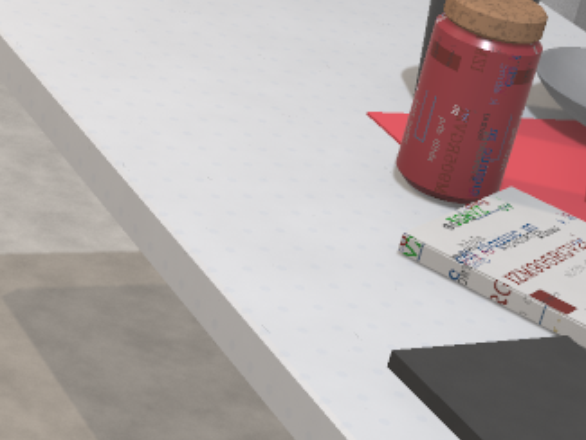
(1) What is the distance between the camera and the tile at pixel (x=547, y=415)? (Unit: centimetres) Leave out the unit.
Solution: 78.5
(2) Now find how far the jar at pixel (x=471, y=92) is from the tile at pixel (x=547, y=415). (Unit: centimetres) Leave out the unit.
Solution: 24.2
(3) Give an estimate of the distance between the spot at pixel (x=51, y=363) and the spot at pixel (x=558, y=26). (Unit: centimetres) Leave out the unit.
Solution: 83.8
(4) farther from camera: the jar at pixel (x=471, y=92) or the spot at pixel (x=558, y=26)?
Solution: spot at pixel (x=558, y=26)
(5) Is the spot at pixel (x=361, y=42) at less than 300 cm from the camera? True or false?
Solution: True
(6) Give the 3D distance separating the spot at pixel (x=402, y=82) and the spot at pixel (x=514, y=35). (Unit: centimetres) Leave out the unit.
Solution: 22.3
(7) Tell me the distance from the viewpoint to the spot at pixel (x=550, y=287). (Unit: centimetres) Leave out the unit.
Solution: 90.1
